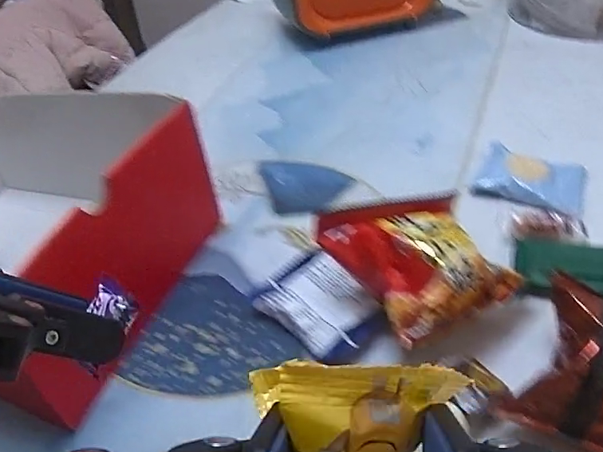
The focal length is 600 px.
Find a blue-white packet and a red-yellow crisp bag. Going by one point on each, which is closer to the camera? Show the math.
Blue-white packet: pixel (509, 175), depth ≈ 44.3 cm
Red-yellow crisp bag: pixel (407, 251), depth ≈ 32.2 cm
Comparison: 32.2 < 44.3
Closer to the camera: red-yellow crisp bag
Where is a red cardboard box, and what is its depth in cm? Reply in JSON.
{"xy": [79, 186], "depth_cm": 48.7}
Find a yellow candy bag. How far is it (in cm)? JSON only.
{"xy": [349, 420], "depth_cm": 13.1}
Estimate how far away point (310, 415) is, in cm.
13.1
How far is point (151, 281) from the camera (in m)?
0.381
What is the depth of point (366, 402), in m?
0.134
